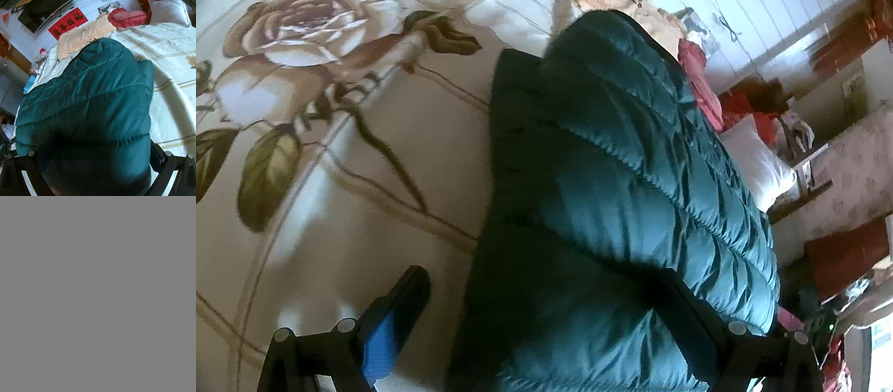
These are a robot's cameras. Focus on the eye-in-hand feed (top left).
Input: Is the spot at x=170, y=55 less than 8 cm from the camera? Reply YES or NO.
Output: NO.
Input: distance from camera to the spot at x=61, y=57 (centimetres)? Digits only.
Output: 85.7
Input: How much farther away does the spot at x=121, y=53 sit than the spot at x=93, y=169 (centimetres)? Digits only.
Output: 5.5
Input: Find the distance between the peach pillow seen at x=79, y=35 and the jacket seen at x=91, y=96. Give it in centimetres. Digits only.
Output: 90.5
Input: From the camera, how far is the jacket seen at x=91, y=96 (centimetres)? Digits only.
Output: 9.2
